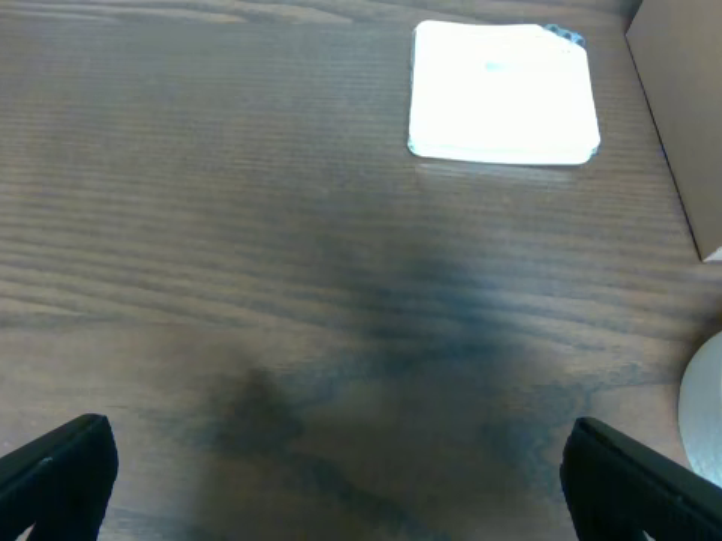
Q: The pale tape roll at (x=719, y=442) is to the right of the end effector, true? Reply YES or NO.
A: YES
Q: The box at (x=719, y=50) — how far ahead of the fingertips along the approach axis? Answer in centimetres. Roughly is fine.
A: 13 cm
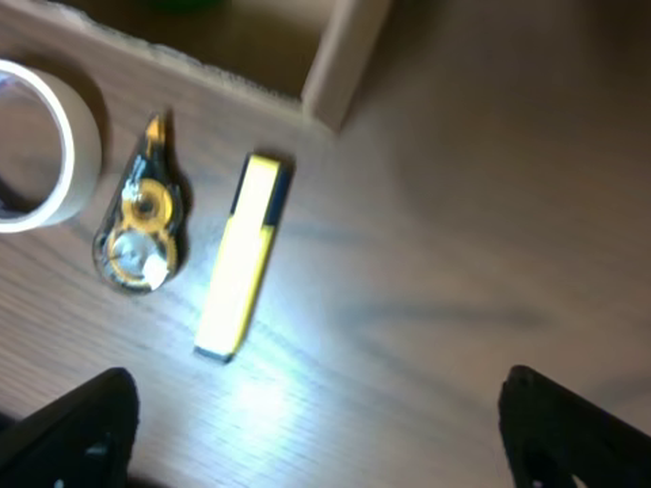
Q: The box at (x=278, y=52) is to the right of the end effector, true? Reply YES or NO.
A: NO
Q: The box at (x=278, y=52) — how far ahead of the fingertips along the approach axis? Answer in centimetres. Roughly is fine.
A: 17 cm
